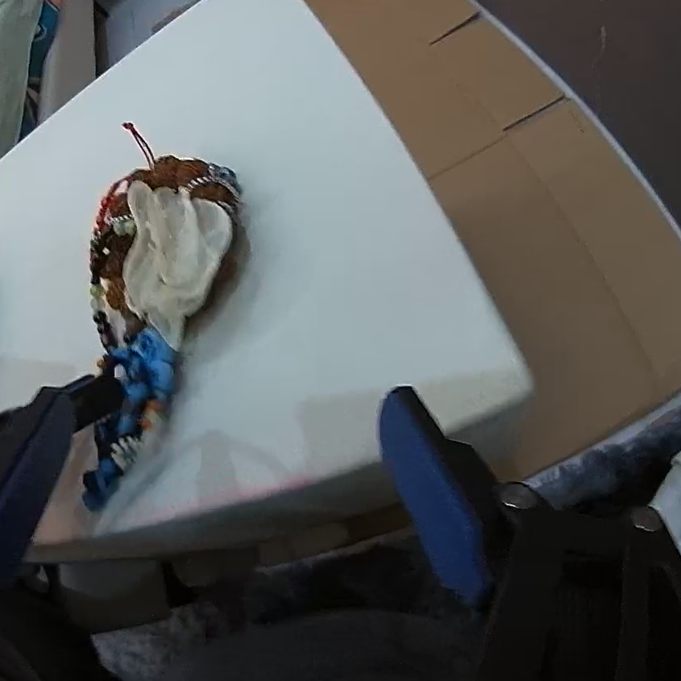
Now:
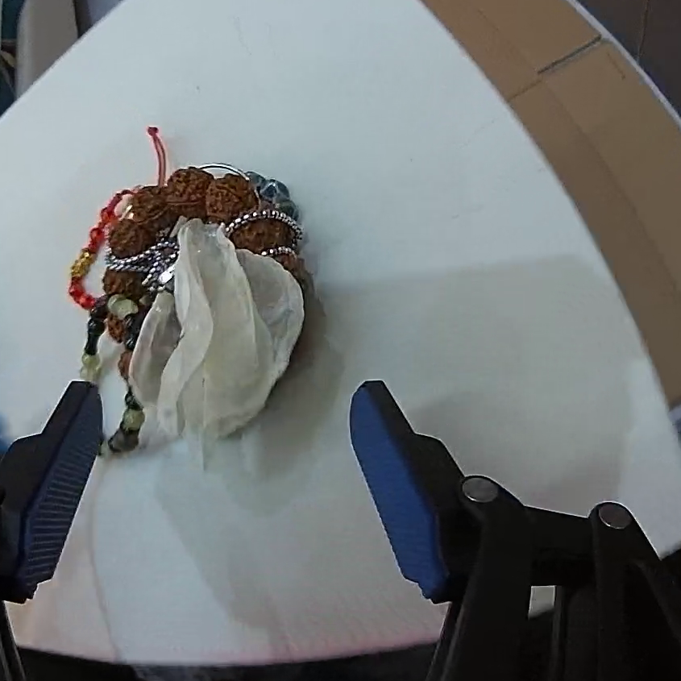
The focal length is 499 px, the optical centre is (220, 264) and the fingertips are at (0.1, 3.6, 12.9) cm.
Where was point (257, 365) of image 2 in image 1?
[198, 266]
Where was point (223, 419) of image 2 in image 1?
[178, 307]
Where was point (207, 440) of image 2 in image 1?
[167, 326]
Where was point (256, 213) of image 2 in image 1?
[206, 179]
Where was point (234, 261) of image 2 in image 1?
[190, 206]
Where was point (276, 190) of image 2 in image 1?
[228, 175]
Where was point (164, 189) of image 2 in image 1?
[150, 171]
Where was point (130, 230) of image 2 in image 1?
[122, 199]
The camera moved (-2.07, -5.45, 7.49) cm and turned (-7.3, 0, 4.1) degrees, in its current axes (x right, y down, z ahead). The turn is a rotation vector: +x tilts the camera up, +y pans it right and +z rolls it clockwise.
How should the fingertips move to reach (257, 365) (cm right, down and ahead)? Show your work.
Same point in image 1: (198, 266)
Lens distortion: small
With the camera's turn undone = (198, 266) rotated by (7.3, 0, -4.1) degrees = (196, 204)
Parallax in y = 204 - 365 = -161 px
Pixels from centre = 204 - 264 = -60 px
Depth = (focal length * move down - pixels from centre * move ahead) / parallax = (499 * (-5.45) - (-60) * 7.49) / (-161) = (-2719.55 - (-449.4)) / (-161) = -2270.15 / (-161) = 14.1 cm
Right of the camera = (x - centre x) * depth / focal length = (257 - 220) * 14.1 / 499 = 1.0 cm
Down from the camera = (y - centre y) * depth / focal length = (365 - 264) * 14.1 / 499 = 2.9 cm
From the fingertips = (right, down, depth) - fingertips = (1.0, 2.9, 14.1) - (0.1, 3.6, 12.9) = (0.9, -0.7, 1.2) cm
Between the fingers? maybe
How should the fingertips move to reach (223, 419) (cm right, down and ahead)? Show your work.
Same point in image 1: (178, 307)
Lens distortion: small
With the camera's turn undone = (178, 307) rotated by (7.3, 0, -4.1) degrees = (179, 246)
Parallax in y = 246 - 419 = -173 px
Pixels from centre = 246 - 264 = -18 px
Depth = (focal length * move down - pixels from centre * move ahead) / parallax = (499 * (-5.45) - (-18) * 7.49) / (-173) = (-2719.55 - (-134.82)) / (-173) = -2584.73 / (-173) = 14.9 cm
Right of the camera ~ 0.1 cm
Down from the camera ~ 4.8 cm
From the fingertips = (right, down, depth) - fingertips = (0.1, 4.8, 14.9) - (0.1, 3.6, 12.9) = (0.0, 1.2, 2.0) cm
Between the fingers? no
